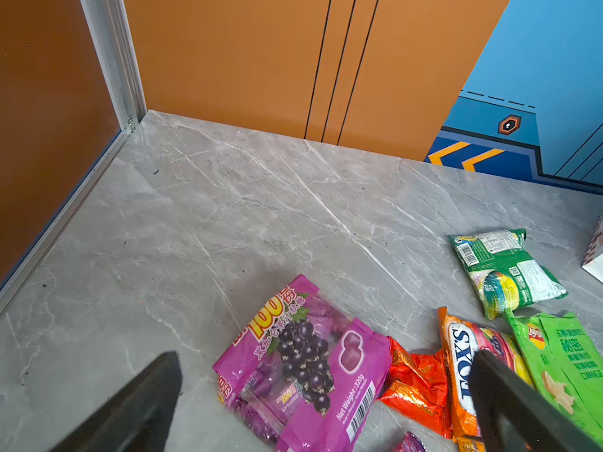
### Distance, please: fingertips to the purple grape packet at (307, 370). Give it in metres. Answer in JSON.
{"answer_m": 0.222}

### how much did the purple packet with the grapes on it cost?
can't tell from the photo

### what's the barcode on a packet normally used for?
scanning it at a checkout

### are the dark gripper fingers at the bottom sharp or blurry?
they're blurry

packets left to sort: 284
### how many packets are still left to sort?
there are 284 packets left to sort.

